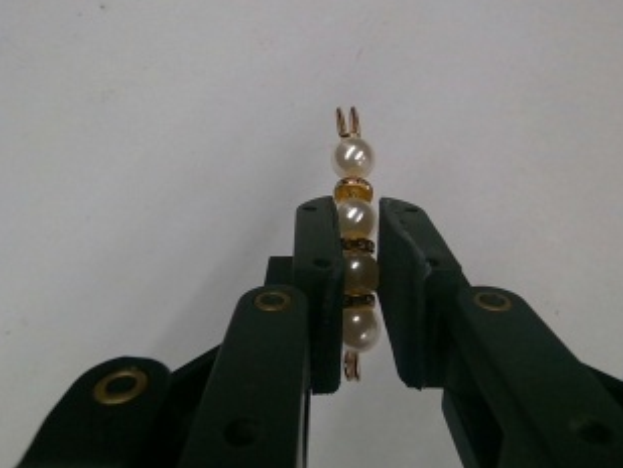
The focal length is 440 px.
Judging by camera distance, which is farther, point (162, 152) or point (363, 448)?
point (162, 152)

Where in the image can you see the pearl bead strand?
(353, 241)

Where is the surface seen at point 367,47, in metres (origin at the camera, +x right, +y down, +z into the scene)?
(0.027, -0.089, 0.206)

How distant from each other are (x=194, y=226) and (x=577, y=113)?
0.582 feet

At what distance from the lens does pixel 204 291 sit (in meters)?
0.17

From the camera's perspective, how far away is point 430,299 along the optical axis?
80 mm

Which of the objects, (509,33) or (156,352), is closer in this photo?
(156,352)

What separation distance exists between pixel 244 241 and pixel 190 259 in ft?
0.07

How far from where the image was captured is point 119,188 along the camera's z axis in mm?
188

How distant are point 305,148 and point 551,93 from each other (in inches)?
4.60

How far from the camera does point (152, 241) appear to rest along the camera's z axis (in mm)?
181

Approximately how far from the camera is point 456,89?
199 millimetres

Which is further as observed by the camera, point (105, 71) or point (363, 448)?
point (105, 71)

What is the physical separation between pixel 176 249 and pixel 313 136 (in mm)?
76

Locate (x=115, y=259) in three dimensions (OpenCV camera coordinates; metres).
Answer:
(-0.079, 0.010, 0.180)

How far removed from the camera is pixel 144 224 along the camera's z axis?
183 millimetres

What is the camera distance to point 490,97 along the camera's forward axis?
197 millimetres

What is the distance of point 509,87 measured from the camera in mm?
198
